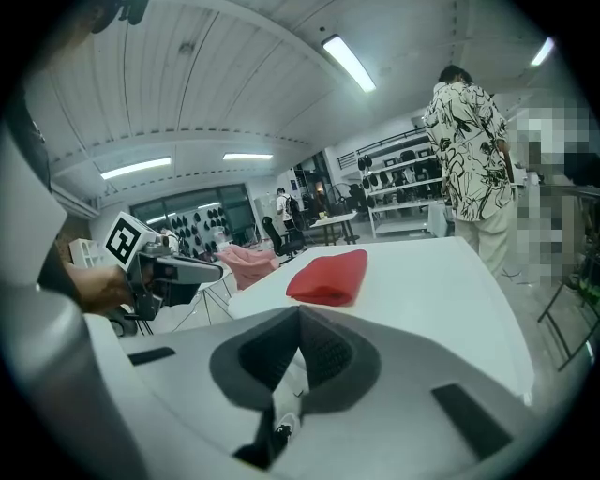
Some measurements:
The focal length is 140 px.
Work out how far the surface at (288, 247) is from the camera's viewpoint. No need to be exact. Tell me briefly.
Answer:
9 ft, roughly.
Find the depth of the surface at (241, 267). No need to be exact. Tell me briefly.
Answer:
Estimated at 5 ft.
how far away is the surface at (247, 259) from the camera in this shot
No need to be exact. Tell me briefly.
Answer:
Roughly 7 ft from the viewpoint.
What's the z-distance of the surface at (175, 181) from the camera? No need to be exact. Tell me briefly.
Answer:
10 ft.
what depth is the surface at (172, 201) at
No need to be exact. Tell me briefly.
Answer:
Close to 10 ft.
I need to know: is the surface at (211, 248) over 21 ft from the camera? True or false?
Answer:
false
So how far away from us is the surface at (369, 212) in this picture? No need to be exact. Tell me briefly.
Answer:
The camera is 9 ft from the surface at (369, 212).
Calculate the distance from the surface at (241, 267) to the surface at (175, 181). No need to be exact. Tell me briefly.
Answer:
Best guess: 11 ft.
